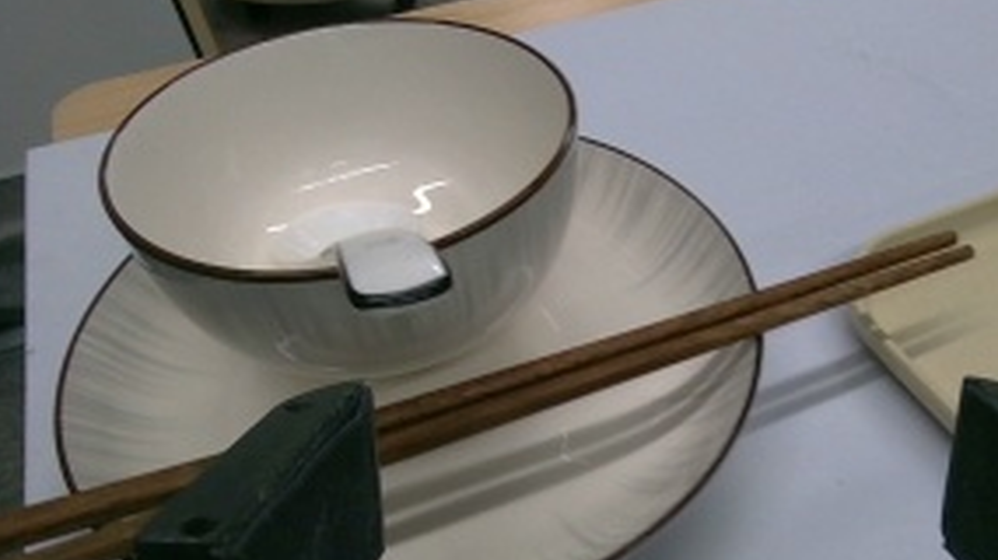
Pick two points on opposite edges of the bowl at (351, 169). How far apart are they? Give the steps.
True size ~ 10.7 cm
Edge pixels: (103, 197), (572, 197)
Size in the image = 572 - 103 = 469 px
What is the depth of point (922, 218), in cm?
25.0
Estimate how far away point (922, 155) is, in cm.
29.8
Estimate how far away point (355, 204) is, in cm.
23.1
